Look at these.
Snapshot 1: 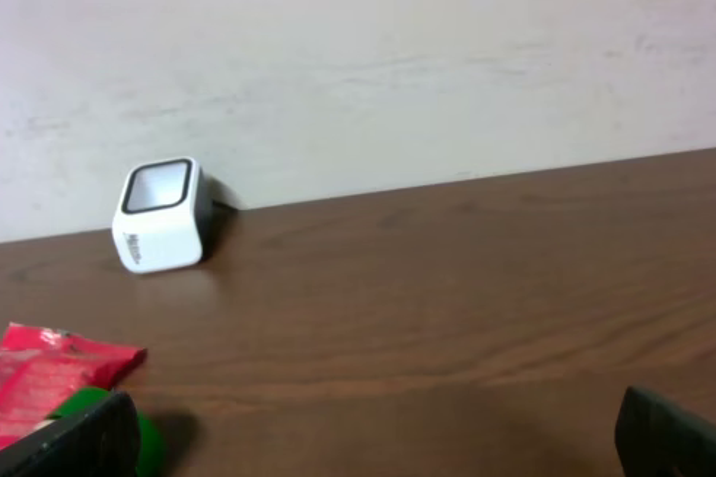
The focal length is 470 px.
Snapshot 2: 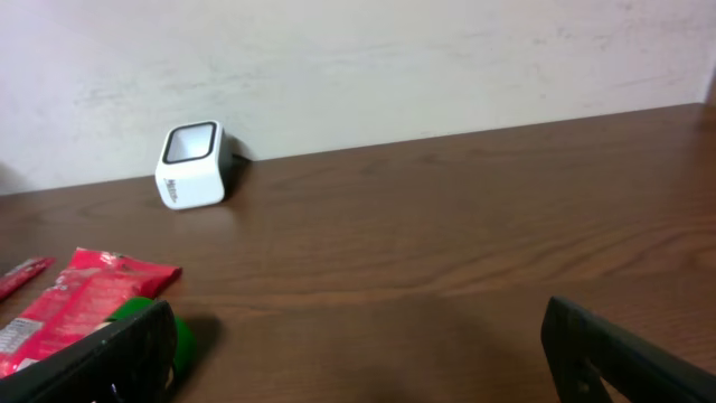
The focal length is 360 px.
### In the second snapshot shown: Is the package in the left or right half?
left

